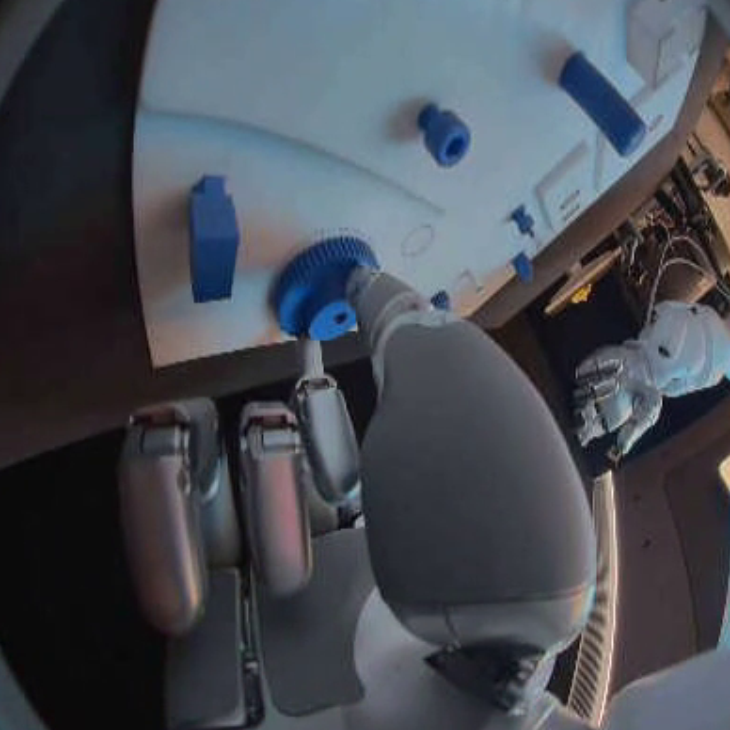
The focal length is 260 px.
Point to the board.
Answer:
(311, 40)

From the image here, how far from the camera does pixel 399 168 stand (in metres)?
0.084

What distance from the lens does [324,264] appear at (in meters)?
0.115

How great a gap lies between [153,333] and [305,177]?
0.089m

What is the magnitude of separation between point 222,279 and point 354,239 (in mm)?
73

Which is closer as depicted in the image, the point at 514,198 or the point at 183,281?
the point at 183,281

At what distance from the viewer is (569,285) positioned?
1.202 m

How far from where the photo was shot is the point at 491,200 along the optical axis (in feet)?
0.469

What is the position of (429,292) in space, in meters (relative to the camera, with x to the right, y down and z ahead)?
(0.059, -0.054, 0.225)

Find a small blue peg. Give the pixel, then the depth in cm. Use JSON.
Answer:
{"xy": [444, 132], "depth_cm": 6.0}

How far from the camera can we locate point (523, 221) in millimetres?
164

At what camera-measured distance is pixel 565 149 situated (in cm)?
11.8

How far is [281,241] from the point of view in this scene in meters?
0.100

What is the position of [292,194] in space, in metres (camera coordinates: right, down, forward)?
(-0.027, -0.050, 0.084)

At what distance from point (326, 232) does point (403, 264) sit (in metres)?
0.070

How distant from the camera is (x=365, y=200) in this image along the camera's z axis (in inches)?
4.07

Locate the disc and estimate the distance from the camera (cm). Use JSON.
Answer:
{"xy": [324, 286], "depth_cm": 12.6}

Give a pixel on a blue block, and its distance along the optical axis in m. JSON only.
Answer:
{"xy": [213, 238], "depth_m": 0.056}

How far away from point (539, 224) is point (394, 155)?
0.722 feet

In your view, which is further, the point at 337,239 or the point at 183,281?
the point at 337,239

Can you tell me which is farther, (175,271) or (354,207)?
(354,207)
